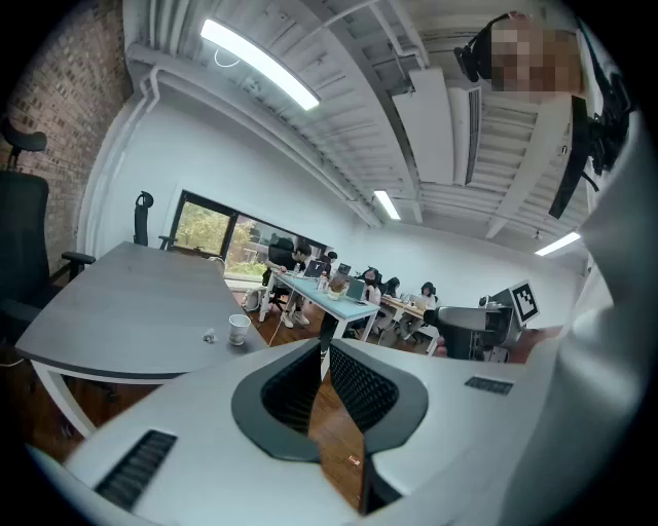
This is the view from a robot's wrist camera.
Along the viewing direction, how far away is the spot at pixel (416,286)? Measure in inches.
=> About 136.2 in.
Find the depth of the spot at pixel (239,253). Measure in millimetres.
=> 2538 mm, roughly.
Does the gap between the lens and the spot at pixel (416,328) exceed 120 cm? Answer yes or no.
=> Yes.
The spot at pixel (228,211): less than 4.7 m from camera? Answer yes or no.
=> Yes.
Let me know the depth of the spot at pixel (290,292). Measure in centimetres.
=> The spot at pixel (290,292) sits about 207.8 cm away.
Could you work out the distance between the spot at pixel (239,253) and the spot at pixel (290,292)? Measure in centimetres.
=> They're about 127.1 cm apart.
